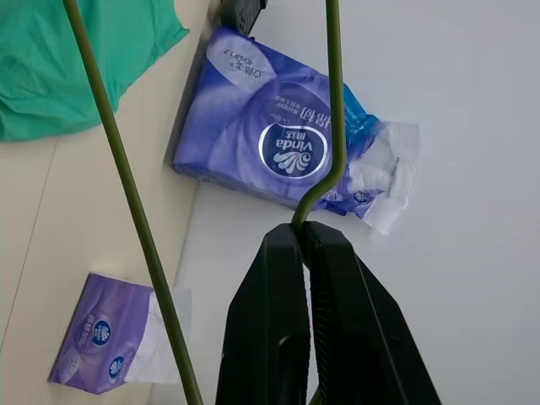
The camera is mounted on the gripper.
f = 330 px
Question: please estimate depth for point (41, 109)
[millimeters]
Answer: I'd estimate 241 mm.

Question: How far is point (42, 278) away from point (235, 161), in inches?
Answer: About 11.8 in apart.

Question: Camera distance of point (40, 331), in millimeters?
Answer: Roughly 322 mm from the viewpoint.

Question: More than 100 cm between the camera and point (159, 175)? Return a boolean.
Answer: False

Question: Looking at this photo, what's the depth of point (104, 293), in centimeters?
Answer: That's 37.4 cm.

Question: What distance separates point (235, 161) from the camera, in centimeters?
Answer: Roughly 52.3 cm.

